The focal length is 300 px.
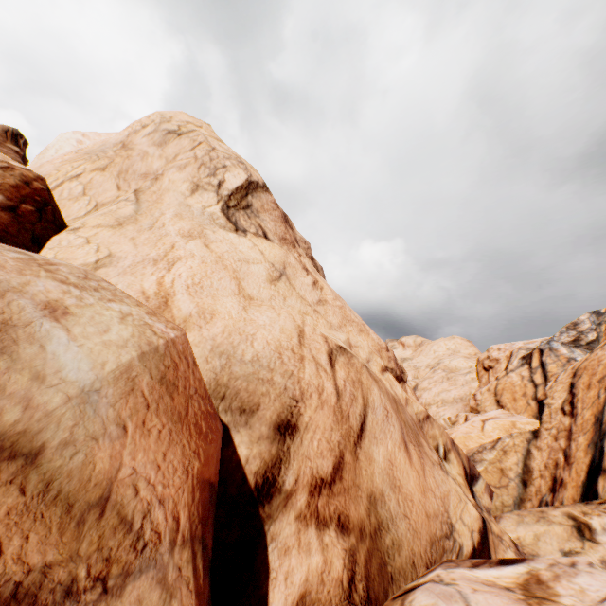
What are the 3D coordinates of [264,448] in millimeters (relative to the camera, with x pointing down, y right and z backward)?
(1994, -526, -4156)

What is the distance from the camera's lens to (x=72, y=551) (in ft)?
6.88

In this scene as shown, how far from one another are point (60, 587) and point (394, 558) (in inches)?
180

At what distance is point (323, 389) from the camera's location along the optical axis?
543cm

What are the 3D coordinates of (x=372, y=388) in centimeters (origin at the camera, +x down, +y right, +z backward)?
(173, 141, -613)

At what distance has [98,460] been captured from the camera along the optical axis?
2330mm

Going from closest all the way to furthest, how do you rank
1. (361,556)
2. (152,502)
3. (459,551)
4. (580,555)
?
(152,502)
(361,556)
(459,551)
(580,555)

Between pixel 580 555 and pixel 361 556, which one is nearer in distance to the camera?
pixel 361 556

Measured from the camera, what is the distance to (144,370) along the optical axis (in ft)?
8.84

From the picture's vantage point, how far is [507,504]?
658 inches

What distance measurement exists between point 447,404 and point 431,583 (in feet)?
108

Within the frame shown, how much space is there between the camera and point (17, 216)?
585 centimetres

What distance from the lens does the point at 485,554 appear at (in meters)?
6.19

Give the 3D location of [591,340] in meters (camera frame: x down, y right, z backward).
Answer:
(2.91, 22.45, -23.59)

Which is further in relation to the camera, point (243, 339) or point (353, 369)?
point (353, 369)

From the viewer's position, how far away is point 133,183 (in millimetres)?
9023

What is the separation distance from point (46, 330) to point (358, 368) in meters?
5.14

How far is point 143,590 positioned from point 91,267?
5021 mm

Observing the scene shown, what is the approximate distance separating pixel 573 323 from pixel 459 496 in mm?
27372

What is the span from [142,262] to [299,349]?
3377mm

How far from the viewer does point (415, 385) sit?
3972 centimetres

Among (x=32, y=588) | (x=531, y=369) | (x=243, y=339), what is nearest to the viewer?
(x=32, y=588)

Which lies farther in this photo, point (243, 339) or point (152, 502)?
point (243, 339)
